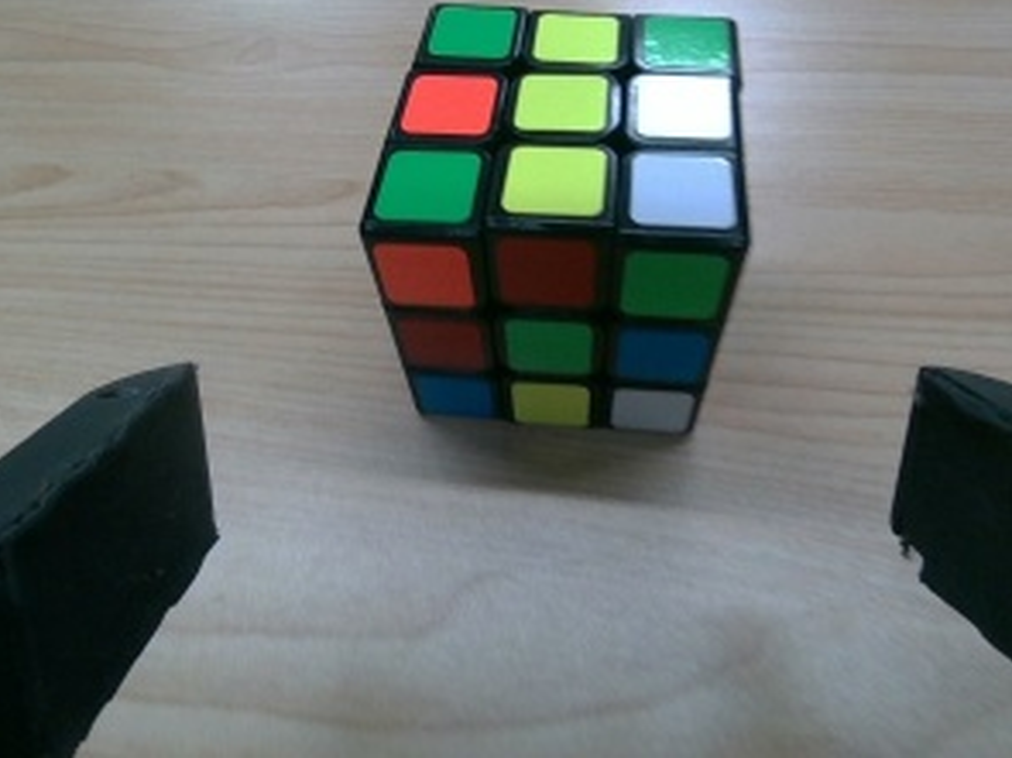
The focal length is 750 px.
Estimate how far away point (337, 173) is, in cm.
19.9
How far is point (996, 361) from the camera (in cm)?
15.2
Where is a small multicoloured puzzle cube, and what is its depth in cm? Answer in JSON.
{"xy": [554, 221], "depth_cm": 10.9}
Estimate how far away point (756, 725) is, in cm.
11.9
